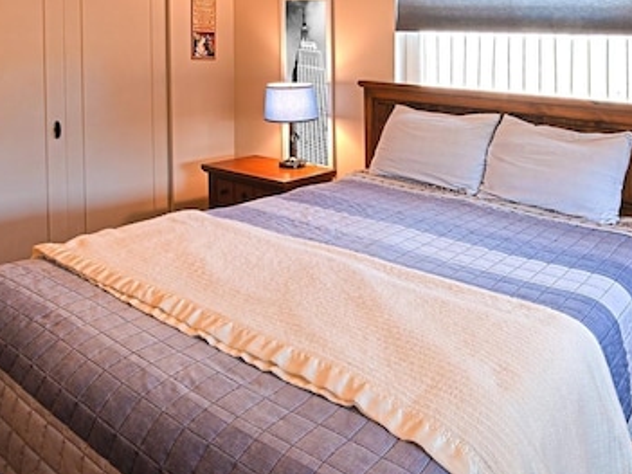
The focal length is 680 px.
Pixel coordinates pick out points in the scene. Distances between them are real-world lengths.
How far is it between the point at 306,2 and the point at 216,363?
9.98 feet

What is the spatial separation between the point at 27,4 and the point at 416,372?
10.4ft

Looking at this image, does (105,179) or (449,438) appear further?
(105,179)

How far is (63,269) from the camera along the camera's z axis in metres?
2.25

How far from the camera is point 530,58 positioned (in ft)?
10.5

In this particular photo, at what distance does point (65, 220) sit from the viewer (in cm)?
403

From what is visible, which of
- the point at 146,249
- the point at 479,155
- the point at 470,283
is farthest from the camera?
the point at 479,155

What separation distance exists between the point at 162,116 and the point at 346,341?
3.12m

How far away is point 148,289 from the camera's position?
78.7 inches

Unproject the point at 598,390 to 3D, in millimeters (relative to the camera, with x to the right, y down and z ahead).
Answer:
(675, 367, 1569)

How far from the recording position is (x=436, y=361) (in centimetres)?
149

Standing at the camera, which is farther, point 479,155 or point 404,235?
point 479,155

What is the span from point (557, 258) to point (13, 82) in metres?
2.93

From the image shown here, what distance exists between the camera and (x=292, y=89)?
3894mm

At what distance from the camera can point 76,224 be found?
4.08m

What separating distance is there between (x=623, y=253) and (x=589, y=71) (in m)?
1.14

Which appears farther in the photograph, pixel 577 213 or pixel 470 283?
pixel 577 213

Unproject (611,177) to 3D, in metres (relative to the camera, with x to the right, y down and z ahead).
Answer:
(1.20, -0.24, 2.63)

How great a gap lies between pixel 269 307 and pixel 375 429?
63 centimetres

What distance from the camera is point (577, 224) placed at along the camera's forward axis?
2.57 m

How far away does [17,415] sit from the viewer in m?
1.70

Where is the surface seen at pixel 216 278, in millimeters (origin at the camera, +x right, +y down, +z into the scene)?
(-283, 120, 2064)

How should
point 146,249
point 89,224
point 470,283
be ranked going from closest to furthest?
1. point 470,283
2. point 146,249
3. point 89,224
